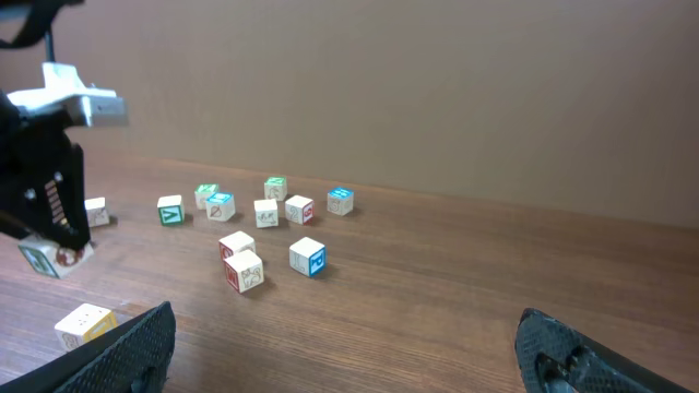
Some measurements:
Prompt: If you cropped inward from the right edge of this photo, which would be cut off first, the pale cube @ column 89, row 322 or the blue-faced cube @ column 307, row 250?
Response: The blue-faced cube

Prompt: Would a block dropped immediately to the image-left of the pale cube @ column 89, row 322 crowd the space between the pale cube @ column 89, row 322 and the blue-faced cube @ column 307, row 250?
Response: No

